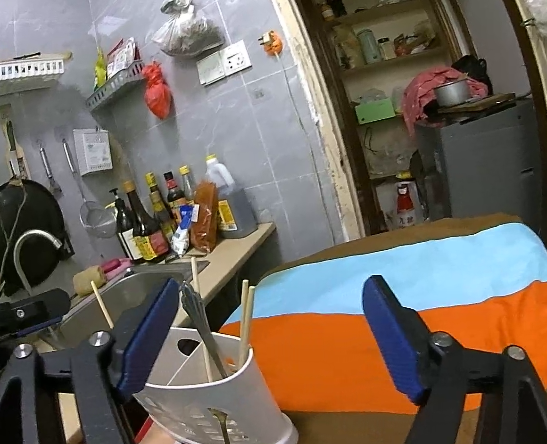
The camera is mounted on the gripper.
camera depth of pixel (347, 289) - 42cm
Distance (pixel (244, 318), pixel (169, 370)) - 15cm
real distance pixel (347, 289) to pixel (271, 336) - 13cm
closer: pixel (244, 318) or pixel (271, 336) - pixel (244, 318)
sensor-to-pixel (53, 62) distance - 62cm
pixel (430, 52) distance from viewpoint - 150cm
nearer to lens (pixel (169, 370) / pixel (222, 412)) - pixel (222, 412)
